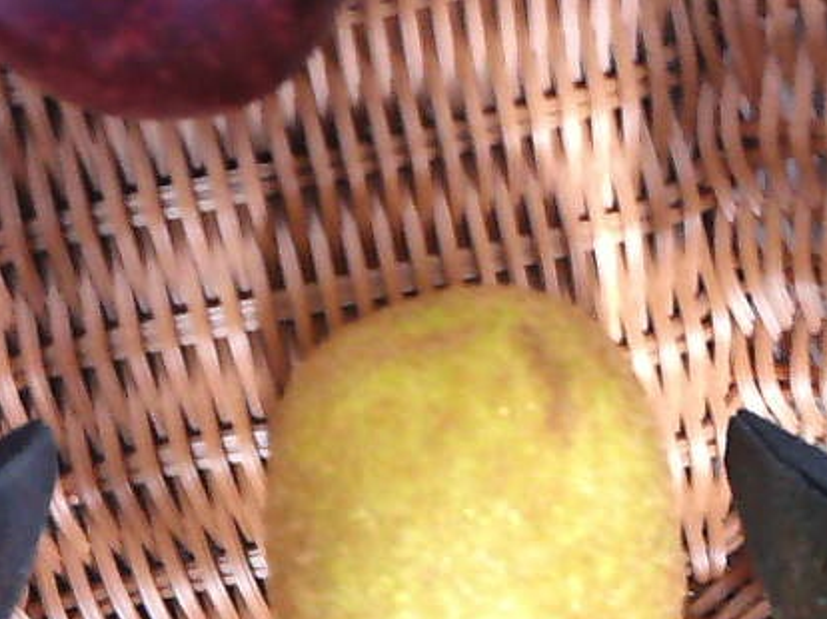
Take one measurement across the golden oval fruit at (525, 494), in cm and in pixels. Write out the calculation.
True span ≈ 5.5 cm
Opposite edges: (268, 494), (676, 494)
Apparent span = 676 − 268 = 408 px
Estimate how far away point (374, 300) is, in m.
0.153
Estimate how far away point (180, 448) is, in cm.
15.4
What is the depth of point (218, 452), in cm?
15.5
